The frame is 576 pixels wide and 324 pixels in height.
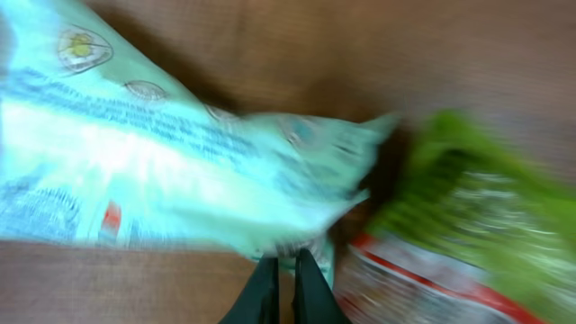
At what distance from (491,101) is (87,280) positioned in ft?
0.613

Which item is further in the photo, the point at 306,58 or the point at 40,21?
the point at 306,58

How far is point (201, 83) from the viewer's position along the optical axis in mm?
106

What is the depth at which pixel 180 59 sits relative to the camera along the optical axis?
10.3 cm

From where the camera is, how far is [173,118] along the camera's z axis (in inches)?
3.56

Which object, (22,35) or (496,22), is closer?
(22,35)

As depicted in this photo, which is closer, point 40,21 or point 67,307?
point 40,21

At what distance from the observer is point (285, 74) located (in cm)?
11.0

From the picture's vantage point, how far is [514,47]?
4.76 inches

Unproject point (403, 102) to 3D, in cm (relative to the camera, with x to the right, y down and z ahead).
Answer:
(4.7, -2.5, 12.0)

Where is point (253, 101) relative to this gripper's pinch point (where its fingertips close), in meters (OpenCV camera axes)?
(-0.013, -0.057, 0.016)

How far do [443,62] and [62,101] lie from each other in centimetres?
13.5

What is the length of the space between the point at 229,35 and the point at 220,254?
86 millimetres

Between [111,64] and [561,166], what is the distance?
19.7cm

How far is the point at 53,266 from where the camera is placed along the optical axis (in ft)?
0.379

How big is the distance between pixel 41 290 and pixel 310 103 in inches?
5.23

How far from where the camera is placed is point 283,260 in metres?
0.106

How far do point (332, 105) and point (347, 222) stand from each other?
0.165ft

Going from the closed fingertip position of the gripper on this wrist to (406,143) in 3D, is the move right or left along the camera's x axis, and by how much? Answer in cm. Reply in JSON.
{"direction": "right", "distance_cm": 5.1}

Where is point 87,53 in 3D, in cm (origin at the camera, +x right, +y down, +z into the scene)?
(-5.9, -3.2, 8.5)

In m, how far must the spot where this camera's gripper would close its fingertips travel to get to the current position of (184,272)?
0.053

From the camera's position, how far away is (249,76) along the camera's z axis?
10.8cm

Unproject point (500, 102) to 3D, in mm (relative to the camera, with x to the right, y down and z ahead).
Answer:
(93, -27, 127)

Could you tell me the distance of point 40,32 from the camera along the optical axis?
83 millimetres

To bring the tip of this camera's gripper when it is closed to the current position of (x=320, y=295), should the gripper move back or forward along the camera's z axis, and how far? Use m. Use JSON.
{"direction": "back", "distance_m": 0.030}
